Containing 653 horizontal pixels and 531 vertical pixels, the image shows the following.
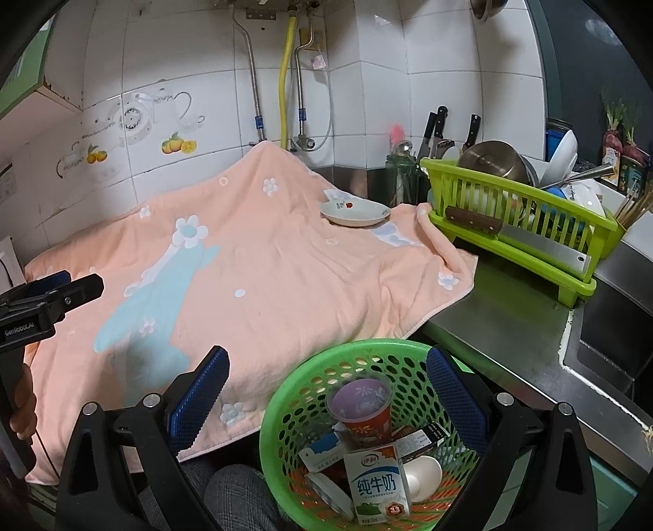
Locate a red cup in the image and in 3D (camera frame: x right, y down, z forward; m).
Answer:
(361, 409), at (0.051, 0.185, 0.319)

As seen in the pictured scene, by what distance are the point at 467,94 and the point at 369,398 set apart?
83.2 centimetres

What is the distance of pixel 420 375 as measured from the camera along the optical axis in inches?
12.82

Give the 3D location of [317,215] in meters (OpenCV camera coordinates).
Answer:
(-0.021, -0.164, 0.651)

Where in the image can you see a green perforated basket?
(294, 404)

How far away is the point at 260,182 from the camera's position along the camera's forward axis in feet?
2.011

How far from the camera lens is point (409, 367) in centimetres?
33.1

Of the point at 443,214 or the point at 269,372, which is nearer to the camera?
the point at 269,372

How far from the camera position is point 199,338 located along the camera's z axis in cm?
30.6

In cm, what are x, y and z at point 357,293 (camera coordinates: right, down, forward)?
(4.5, 2.2, 35.0)

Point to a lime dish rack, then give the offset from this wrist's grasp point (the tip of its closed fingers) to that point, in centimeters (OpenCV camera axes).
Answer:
(523, 229), offset (32.8, -11.7, 18.9)

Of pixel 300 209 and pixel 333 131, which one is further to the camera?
pixel 333 131

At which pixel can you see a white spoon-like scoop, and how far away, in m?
(423,476), 0.258 m

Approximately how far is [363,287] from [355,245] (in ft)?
0.555

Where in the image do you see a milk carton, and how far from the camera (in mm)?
(376, 486), 217 mm

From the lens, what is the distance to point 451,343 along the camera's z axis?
29.8cm

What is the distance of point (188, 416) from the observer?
0.068 metres

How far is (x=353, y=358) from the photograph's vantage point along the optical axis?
0.335 metres

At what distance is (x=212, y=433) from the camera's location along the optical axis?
258 millimetres

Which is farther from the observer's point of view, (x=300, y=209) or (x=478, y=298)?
(x=300, y=209)

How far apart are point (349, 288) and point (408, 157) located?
47.6 centimetres

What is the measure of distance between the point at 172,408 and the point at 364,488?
277 mm

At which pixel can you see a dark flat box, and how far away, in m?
(420, 439), 0.289 m
